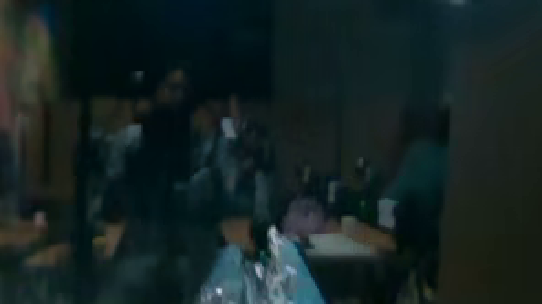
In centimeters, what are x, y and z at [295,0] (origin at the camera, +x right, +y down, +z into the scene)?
(2.3, -14.3, 55.4)

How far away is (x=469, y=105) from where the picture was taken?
57.2cm

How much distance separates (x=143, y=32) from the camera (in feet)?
1.783

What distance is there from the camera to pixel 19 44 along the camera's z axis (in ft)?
1.745

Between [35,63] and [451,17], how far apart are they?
394mm

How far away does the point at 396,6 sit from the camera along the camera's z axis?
562 mm

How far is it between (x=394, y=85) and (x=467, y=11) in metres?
0.101

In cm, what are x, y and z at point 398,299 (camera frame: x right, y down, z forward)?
(11.6, 13.4, 56.6)

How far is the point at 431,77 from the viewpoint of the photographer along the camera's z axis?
1.863 feet

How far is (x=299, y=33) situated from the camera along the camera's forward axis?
55.6 centimetres

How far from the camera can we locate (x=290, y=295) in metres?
0.083

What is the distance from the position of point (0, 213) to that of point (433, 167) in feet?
1.322

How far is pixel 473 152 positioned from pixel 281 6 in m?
0.229

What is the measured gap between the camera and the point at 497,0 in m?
0.569

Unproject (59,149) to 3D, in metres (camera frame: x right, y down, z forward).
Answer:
(-0.195, -0.003, 0.543)

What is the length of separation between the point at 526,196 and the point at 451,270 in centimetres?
10.0

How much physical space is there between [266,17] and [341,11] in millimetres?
72

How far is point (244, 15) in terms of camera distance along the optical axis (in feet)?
1.806
